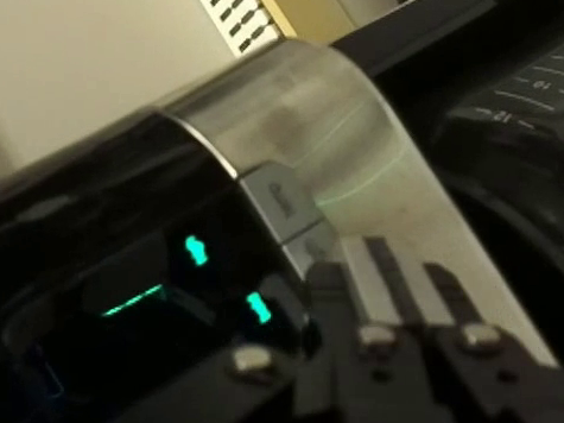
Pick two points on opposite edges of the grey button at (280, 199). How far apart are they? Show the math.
Real size ≈ 1.6 cm
Edges: (259, 167), (301, 230)
Size in the image = √((301 - 259)² + (230 - 167)²) = 76 px
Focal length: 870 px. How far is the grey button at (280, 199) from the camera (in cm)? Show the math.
Depth = focal length × real size / size in the image = 870 × 1.6 / 76 = 18.3 cm
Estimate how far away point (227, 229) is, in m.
0.179
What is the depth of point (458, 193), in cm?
24.7
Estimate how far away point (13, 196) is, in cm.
18.0
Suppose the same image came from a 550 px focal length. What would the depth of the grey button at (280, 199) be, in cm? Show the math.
Depth = focal length × real size / size in the image = 550 × 1.6 / 76 = 11.6 cm
